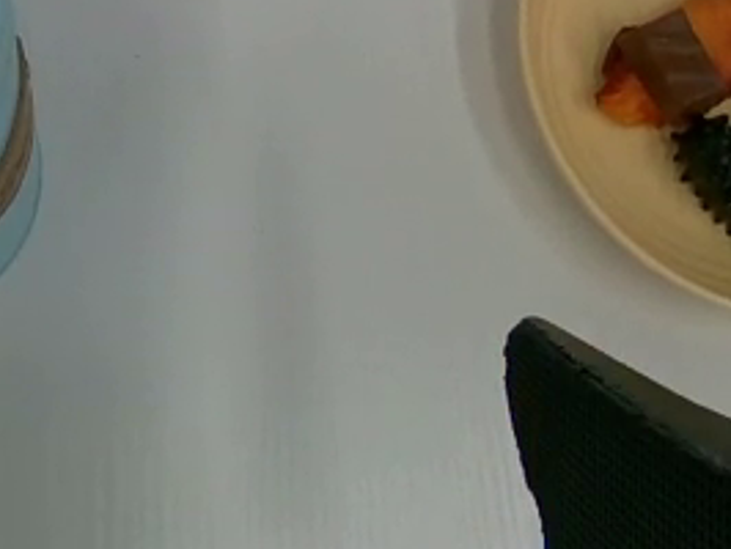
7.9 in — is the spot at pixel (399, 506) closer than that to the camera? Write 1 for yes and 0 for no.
0
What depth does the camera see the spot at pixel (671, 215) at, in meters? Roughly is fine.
Maybe 0.41 m.
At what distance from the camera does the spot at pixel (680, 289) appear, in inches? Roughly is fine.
Looks like 16 in.
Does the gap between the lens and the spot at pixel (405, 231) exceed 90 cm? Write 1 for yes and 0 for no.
0
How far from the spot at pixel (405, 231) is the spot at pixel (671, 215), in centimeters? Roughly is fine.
Close to 10 cm.
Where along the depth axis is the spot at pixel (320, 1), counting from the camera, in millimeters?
Estimated at 401 mm.
